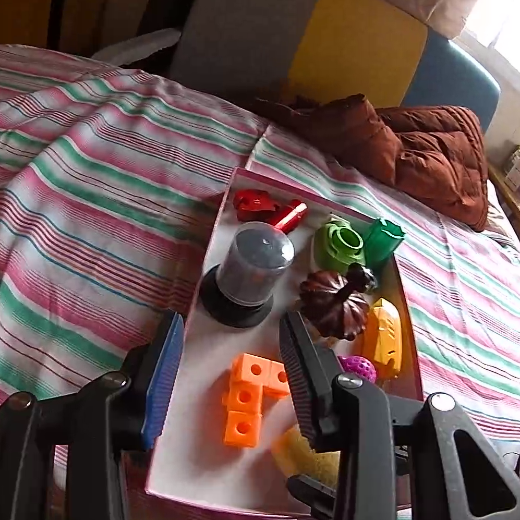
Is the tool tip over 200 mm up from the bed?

nope

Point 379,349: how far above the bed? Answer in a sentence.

Measured up from the bed, point 379,349 is at 28 mm.

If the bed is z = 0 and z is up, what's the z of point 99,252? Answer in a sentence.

Relative to the bed, the height of point 99,252 is 0 mm.

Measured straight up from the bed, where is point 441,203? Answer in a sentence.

Point 441,203 is 21 mm above the bed.

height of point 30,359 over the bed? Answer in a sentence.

Measured up from the bed, point 30,359 is at 0 mm.

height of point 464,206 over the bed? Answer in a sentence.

Measured up from the bed, point 464,206 is at 35 mm.

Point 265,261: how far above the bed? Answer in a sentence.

Relative to the bed, the height of point 265,261 is 66 mm.

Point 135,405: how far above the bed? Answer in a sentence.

Measured up from the bed, point 135,405 is at 124 mm.

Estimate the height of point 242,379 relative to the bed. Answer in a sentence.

Measured up from the bed, point 242,379 is at 28 mm.

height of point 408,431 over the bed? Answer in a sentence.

Measured up from the bed, point 408,431 is at 146 mm.

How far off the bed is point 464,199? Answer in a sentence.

Point 464,199 is 41 mm above the bed.

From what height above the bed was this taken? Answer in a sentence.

The camera is 209 mm above the bed.

